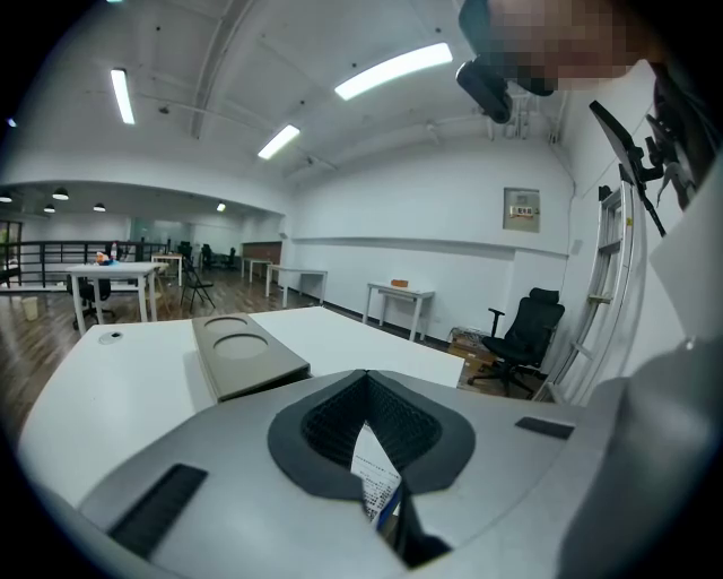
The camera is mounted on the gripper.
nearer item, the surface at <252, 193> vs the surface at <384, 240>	the surface at <384, 240>
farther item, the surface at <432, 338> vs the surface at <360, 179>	the surface at <360, 179>
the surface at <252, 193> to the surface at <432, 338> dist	4.7 m
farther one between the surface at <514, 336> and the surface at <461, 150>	the surface at <461, 150>
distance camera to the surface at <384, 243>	2.8 m
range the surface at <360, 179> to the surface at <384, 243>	1.3 m
